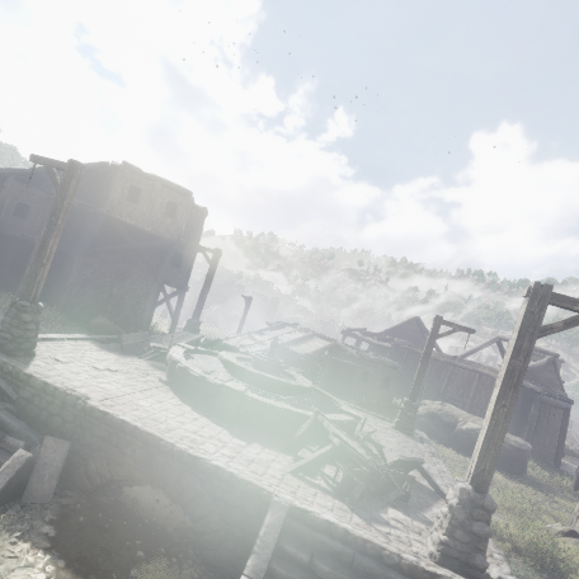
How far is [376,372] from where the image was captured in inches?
1179

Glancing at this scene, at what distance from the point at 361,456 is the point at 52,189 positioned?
76.4 ft

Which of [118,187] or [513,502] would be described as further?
[118,187]

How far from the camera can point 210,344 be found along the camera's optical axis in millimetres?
16937

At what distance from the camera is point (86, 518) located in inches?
265

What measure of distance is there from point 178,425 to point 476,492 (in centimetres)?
555

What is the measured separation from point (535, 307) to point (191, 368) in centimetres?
775

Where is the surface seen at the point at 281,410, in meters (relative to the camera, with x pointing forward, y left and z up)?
(9.95, 0.25, -2.97)

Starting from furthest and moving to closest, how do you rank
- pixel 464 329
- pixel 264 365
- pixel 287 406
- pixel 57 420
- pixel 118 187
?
pixel 118 187 > pixel 464 329 > pixel 264 365 > pixel 287 406 > pixel 57 420

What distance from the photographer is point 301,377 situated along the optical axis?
13.7 m

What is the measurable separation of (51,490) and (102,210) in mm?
17730

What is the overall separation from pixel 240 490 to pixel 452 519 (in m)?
3.44

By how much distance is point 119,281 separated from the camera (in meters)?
24.5

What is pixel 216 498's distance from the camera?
6.85 meters

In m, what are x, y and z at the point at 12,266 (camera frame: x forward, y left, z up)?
(24.86, 18.30, 1.53)

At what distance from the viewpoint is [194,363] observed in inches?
497

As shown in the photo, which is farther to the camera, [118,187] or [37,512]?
[118,187]

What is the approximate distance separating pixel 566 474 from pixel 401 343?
580 inches

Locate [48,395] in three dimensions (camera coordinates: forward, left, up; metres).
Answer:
(7.65, 4.83, -2.13)

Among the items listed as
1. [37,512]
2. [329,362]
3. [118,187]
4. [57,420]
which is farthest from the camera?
[329,362]

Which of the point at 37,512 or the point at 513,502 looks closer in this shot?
the point at 37,512

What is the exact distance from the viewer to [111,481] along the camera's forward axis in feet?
26.1

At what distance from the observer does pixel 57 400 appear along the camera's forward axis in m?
7.60
